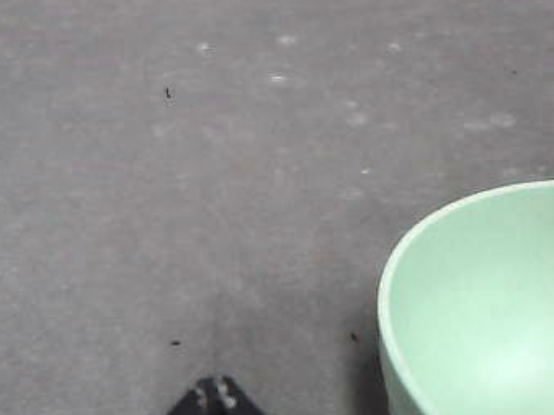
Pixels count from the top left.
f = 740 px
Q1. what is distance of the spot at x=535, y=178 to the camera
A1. 40.5 cm

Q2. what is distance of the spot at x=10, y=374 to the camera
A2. 28.1 cm

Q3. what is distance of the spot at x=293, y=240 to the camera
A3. 35.8 cm

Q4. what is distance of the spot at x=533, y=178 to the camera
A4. 40.5 cm

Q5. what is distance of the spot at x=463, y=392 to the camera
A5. 25.5 cm

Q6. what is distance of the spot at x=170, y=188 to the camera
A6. 39.7 cm

